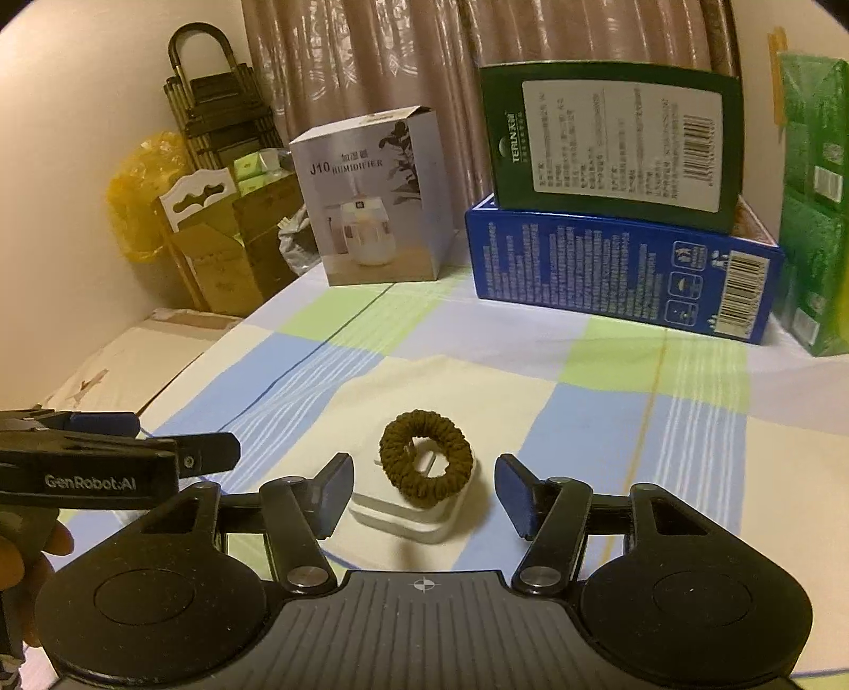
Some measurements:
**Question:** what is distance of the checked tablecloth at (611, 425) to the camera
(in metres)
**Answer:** It's roughly 0.230 m from the lens.

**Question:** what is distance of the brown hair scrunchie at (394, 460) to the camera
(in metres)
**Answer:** It's roughly 0.183 m from the lens.

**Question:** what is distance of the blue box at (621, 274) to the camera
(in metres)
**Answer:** It's roughly 0.289 m from the lens.

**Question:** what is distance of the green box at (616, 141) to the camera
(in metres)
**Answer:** It's roughly 0.229 m from the lens.

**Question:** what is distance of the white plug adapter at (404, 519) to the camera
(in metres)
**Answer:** It's roughly 0.192 m from the lens.

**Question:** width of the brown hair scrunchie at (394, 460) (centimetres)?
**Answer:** Somewhere near 4.2 cm.

